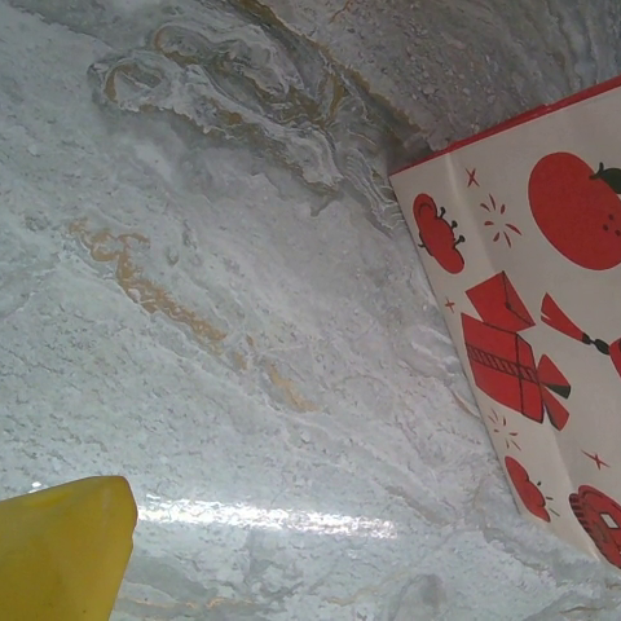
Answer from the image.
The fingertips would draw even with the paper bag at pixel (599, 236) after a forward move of 8 cm.
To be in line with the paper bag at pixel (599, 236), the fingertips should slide 7 cm right.
